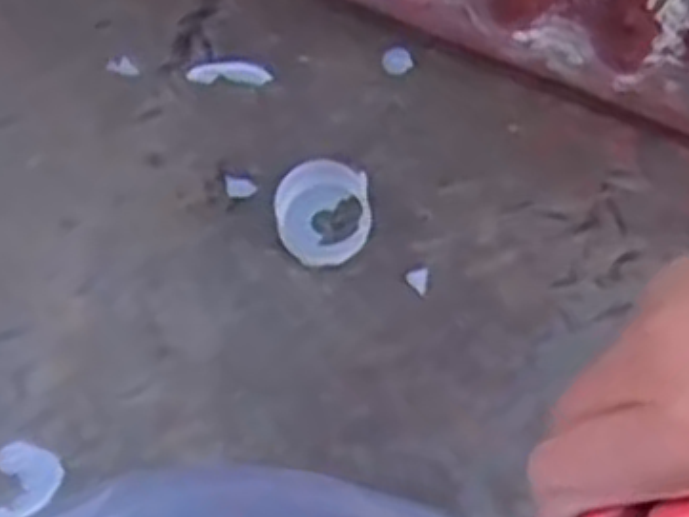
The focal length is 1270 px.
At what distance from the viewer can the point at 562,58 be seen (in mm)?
793

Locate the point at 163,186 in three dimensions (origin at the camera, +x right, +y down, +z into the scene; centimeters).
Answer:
(-11.5, -4.6, 81.5)

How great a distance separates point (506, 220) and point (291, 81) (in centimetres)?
16.7

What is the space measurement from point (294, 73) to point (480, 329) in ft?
0.675

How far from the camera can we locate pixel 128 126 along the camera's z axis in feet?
2.696

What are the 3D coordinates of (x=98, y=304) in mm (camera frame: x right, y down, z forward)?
(-151, 28, 796)

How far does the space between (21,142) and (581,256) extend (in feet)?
1.185

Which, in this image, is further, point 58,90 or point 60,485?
point 58,90

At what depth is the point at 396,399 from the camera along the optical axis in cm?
75.8

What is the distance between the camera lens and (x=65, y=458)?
75.4cm

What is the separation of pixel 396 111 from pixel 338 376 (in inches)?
7.03

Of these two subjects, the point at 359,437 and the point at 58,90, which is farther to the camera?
the point at 58,90

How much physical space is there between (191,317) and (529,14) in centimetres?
28.4

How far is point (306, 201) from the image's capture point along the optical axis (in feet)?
2.590

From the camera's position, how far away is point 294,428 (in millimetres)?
759

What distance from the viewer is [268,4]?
32.98 inches

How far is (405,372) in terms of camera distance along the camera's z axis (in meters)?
0.764

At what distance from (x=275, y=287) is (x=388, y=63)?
16.5cm

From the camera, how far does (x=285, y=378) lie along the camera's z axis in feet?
2.526

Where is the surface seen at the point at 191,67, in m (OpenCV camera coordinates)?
(-0.099, -0.124, 0.829)
